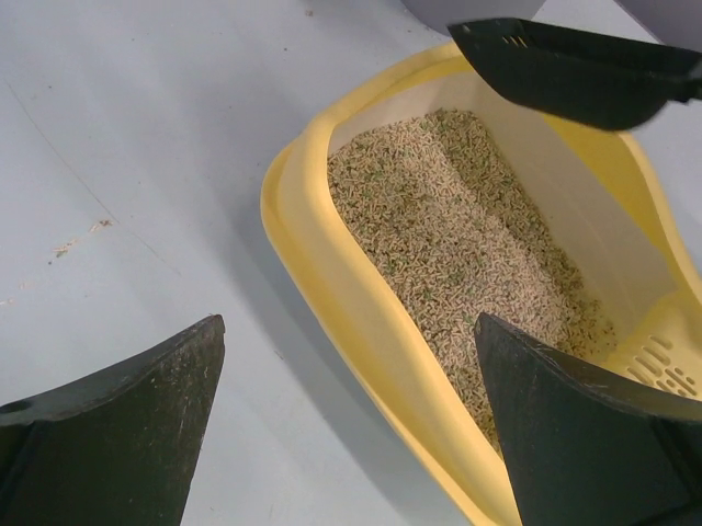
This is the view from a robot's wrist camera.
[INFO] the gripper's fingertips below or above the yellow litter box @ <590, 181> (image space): Below.
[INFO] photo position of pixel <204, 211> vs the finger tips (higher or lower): Higher.
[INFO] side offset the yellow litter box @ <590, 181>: Right by 8.5 inches.
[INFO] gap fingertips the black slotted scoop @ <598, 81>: 5.7 inches.
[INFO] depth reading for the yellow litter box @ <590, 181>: 15.0 inches.
